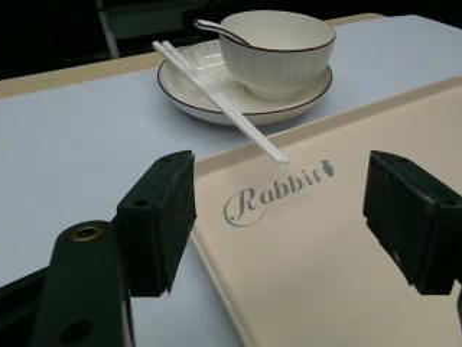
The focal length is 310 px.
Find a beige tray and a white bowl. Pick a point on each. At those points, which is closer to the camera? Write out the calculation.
Beige tray: pixel (315, 291), depth ≈ 18.3 cm
White bowl: pixel (277, 65), depth ≈ 27.4 cm
Compare the depths: 18.3 < 27.4
Closer to the camera: beige tray
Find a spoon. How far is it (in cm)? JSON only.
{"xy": [208, 25], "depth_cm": 25.8}
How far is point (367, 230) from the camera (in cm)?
21.4
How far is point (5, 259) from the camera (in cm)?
19.3
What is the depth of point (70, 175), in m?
0.249
